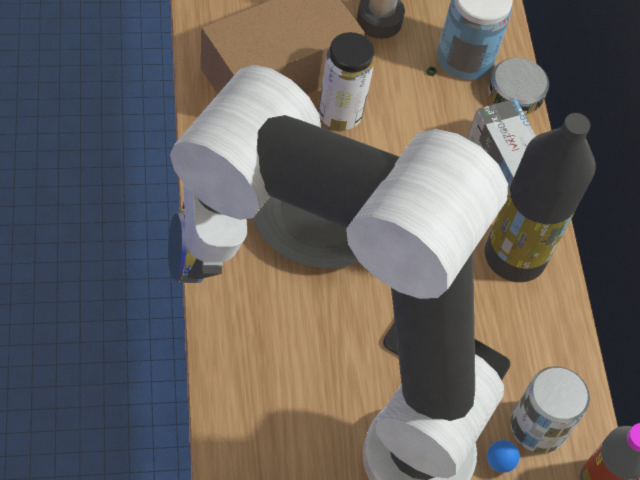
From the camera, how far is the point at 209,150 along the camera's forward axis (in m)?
1.179

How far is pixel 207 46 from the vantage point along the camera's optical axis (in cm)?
175.7

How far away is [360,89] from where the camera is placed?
1.715 metres

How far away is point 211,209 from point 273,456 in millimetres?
373

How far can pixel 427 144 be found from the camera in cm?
112.3

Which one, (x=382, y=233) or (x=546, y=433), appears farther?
(x=546, y=433)

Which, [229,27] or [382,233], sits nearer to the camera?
[382,233]

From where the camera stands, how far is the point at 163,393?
2564 millimetres

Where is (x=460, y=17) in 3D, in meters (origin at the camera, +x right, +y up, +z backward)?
(0.198, 0.314, -1.762)

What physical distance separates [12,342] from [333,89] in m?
1.168

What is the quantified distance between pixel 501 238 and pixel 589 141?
800 mm

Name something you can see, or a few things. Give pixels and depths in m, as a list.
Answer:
- can (549,409): 1.487 m
- ball (503,456): 1.529 m

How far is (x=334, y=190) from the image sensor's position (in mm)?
1144

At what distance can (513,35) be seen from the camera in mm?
1916

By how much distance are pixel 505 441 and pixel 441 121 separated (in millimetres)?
508

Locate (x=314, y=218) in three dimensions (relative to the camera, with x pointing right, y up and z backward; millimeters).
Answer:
(-8, 30, -1713)

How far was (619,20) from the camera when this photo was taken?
2198 millimetres

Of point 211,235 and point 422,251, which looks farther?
point 211,235
